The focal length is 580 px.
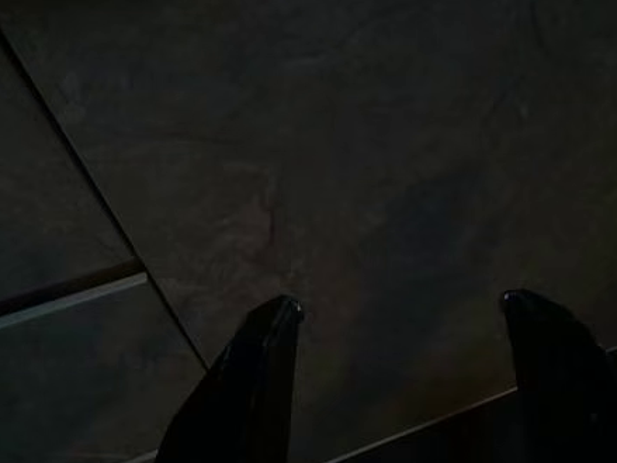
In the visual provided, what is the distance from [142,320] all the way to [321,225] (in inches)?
4.48

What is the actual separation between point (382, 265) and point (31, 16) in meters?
0.23

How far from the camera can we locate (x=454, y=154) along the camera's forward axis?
299mm

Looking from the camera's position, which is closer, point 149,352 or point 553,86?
point 553,86

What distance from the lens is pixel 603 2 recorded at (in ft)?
0.82

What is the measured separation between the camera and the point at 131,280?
30.2 centimetres

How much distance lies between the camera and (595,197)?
0.38 meters

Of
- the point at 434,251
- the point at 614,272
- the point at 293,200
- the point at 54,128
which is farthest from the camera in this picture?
the point at 614,272

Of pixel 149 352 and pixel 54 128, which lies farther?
pixel 149 352

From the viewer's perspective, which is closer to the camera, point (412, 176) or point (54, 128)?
point (54, 128)

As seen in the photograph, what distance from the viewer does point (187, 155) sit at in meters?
0.25

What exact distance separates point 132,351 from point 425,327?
222 mm

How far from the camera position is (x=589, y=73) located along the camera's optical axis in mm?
282

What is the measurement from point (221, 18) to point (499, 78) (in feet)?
0.44

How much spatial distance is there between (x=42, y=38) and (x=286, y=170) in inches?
4.45

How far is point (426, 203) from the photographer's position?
1.066 ft

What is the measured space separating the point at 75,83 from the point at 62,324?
0.486 feet

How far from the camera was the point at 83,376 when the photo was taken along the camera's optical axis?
13.96 inches

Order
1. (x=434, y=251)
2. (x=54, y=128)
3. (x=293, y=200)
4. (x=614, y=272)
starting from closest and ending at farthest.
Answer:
1. (x=54, y=128)
2. (x=293, y=200)
3. (x=434, y=251)
4. (x=614, y=272)

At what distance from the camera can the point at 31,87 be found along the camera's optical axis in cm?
21.6

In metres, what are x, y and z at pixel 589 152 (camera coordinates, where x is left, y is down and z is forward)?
(-0.173, -0.049, 0.335)

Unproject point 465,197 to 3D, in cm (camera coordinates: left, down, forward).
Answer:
(-9.4, -2.0, 33.3)

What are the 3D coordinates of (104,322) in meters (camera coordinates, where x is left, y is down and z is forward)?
(0.111, 0.050, 0.322)
